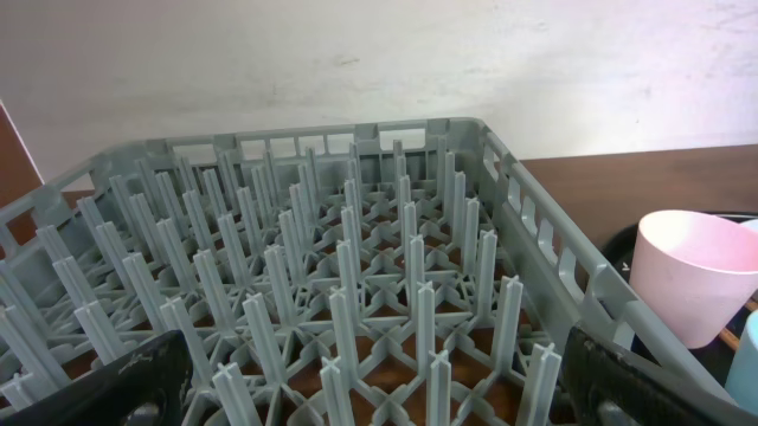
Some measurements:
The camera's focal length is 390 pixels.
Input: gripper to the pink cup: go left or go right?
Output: Right, no doubt.
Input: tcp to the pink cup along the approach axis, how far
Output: I'd say 13.2 centimetres.
